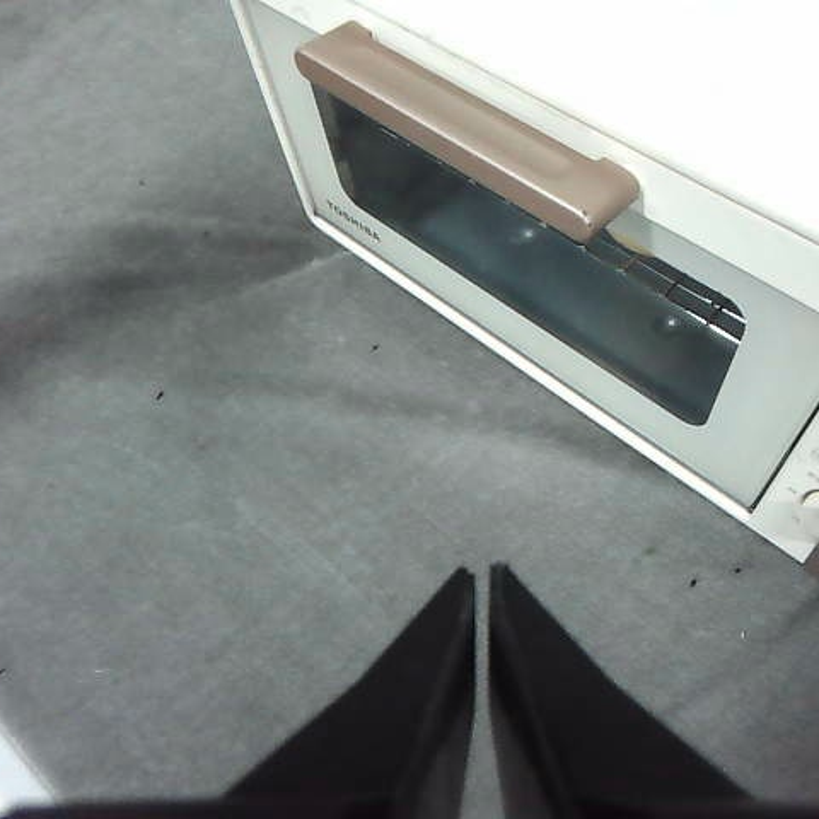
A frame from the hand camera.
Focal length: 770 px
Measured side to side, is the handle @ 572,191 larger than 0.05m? No
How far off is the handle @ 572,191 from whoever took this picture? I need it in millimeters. About 238mm from the camera.
